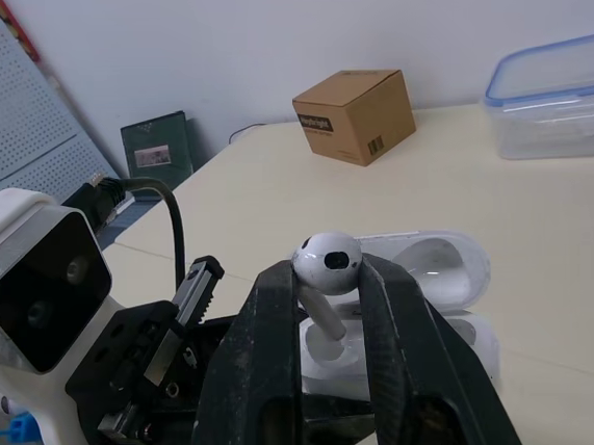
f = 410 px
farther from camera: the spot at (330, 420) or the spot at (114, 395)? Return JSON. -> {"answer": "spot at (114, 395)"}
farther from camera: the spot at (180, 343) or the spot at (324, 429)? Return JSON. -> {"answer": "spot at (180, 343)"}
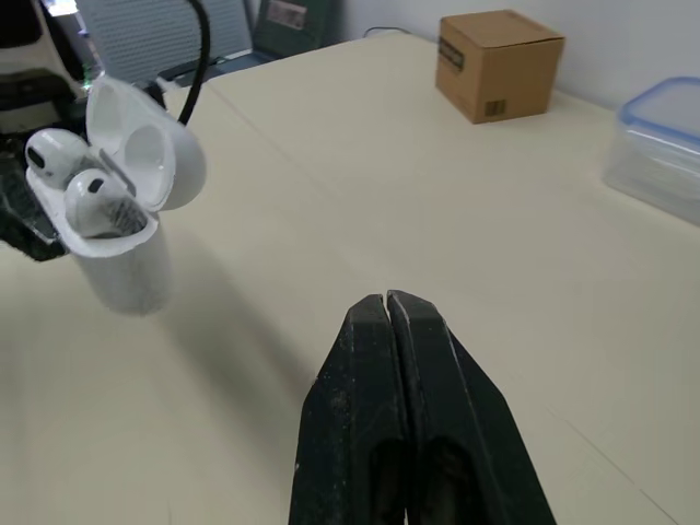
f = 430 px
farther from camera: the spot at (667, 223) or the spot at (235, 417)? Return JSON. -> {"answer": "spot at (667, 223)"}
farther from camera: the spot at (441, 83) or the spot at (372, 299)? Return JSON. -> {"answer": "spot at (441, 83)"}
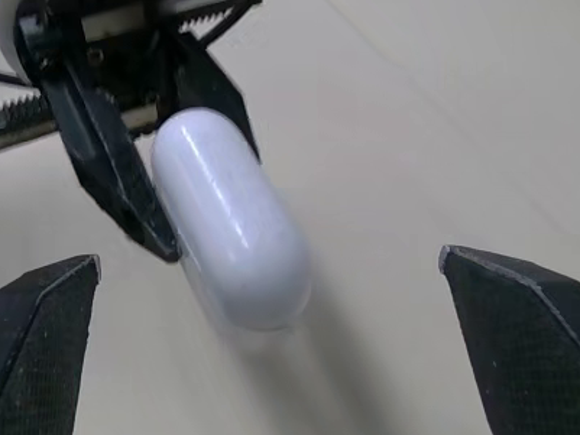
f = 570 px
farther from camera: the spot at (249, 396) or the spot at (25, 32)? Return JSON. -> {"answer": "spot at (249, 396)"}
farther from camera: the spot at (521, 305) or the spot at (65, 93)? Return JSON. -> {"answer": "spot at (65, 93)"}
